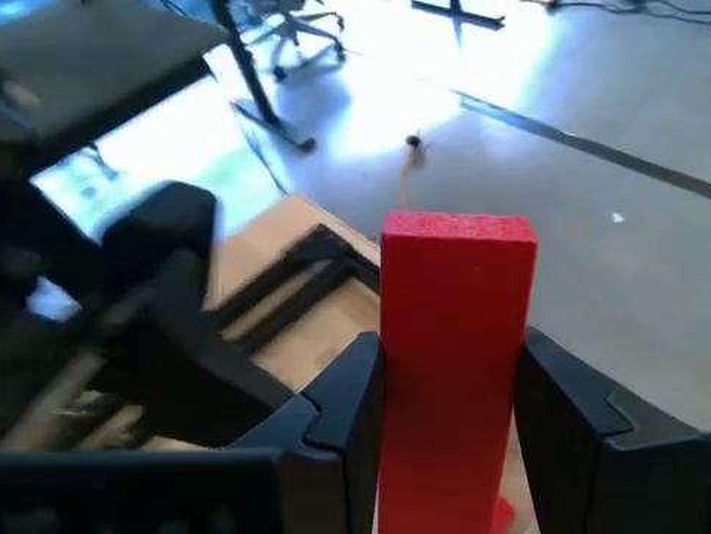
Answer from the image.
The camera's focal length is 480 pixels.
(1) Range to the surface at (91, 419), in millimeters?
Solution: The surface at (91, 419) lies at roughly 475 millimeters from the camera.
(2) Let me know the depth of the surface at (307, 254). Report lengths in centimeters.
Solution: The range from the camera to the surface at (307, 254) is 54.8 centimeters.
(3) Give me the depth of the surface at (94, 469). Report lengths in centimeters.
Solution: Along the camera's viewing axis, the surface at (94, 469) is 3.7 centimeters out.
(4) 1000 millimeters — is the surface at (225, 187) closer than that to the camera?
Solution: no
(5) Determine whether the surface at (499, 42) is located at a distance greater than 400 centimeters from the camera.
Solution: no
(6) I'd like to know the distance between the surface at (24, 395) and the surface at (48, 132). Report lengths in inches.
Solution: A straight line from the surface at (24, 395) to the surface at (48, 132) would be 26.1 inches long.
